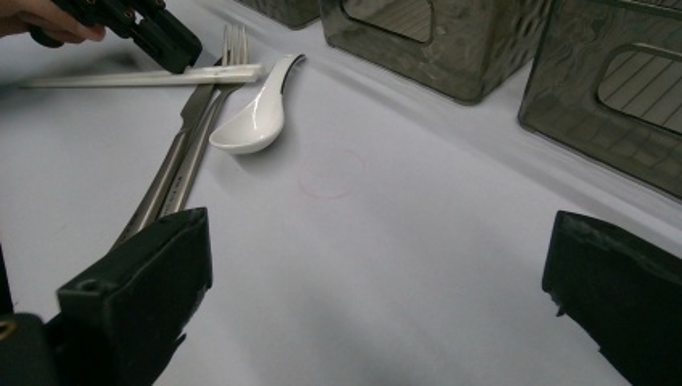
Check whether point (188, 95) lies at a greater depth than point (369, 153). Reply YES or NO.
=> YES.
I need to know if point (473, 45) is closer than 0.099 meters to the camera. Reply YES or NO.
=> NO.
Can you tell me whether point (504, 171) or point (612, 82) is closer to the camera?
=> Point (504, 171).
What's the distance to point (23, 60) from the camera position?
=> 0.38 meters.
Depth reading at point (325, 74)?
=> 0.27 meters.
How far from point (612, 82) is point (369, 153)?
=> 0.16 meters.
